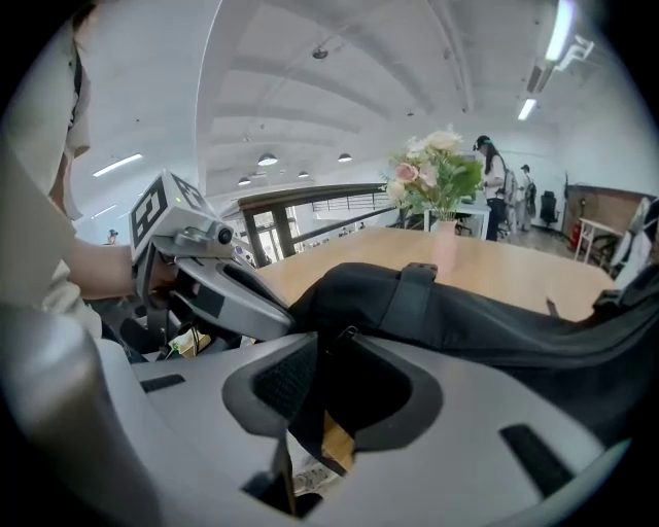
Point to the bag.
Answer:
(463, 309)

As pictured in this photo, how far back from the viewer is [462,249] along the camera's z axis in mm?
437

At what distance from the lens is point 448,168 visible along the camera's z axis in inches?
8.65

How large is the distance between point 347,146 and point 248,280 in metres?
6.689

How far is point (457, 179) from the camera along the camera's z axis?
0.779ft

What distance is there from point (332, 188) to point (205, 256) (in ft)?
2.711

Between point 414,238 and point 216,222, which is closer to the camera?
point 216,222

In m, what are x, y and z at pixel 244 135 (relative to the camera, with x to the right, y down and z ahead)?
(-2.350, -3.435, 3.227)

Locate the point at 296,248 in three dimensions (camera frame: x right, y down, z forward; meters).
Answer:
(-0.174, -0.063, 0.764)

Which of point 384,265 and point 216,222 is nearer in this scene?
point 216,222

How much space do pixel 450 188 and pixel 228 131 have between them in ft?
16.193

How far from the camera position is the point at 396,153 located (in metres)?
0.257

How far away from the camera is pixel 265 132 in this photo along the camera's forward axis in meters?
3.471

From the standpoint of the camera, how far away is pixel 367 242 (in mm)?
634

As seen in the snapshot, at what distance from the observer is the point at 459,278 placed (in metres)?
0.305

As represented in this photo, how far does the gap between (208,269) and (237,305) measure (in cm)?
4.2

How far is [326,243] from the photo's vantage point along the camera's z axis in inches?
27.57

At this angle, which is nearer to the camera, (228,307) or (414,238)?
(228,307)
